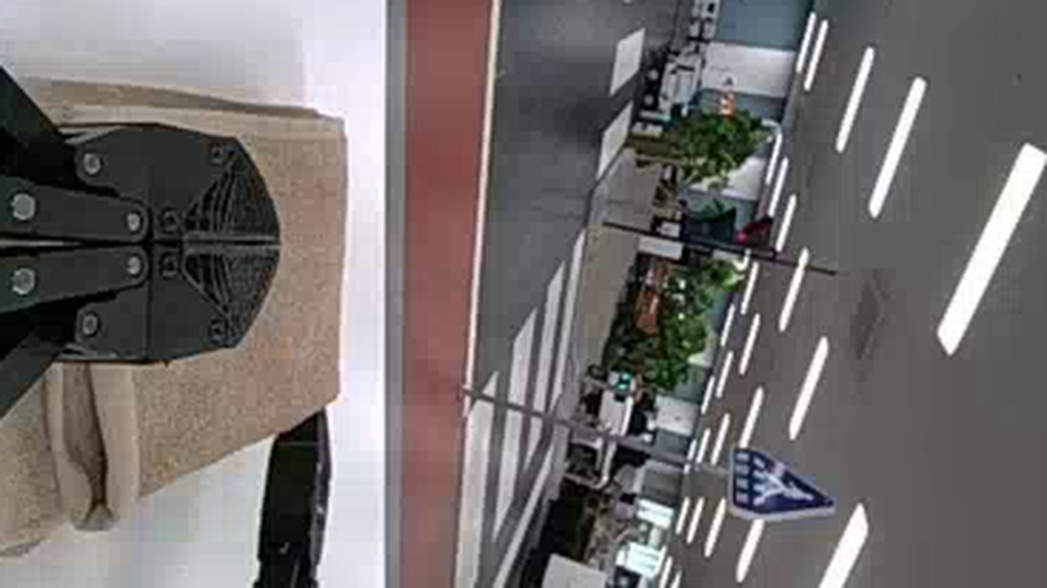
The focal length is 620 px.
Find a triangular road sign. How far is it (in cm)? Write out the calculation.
Pixel: (780, 486)
Opposite edges: (732, 482), (823, 492)
Span in the image = sqrt((823 - 732)^2 + (492 - 482)^2) = 92 px
Physical span: about 43.2 cm
Depth = focal length * physical span / span in the image = 620 * 43.2 / 92 = 291.1 cm
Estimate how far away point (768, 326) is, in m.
10.123
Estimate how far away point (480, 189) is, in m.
3.427
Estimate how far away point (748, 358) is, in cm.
1123.6
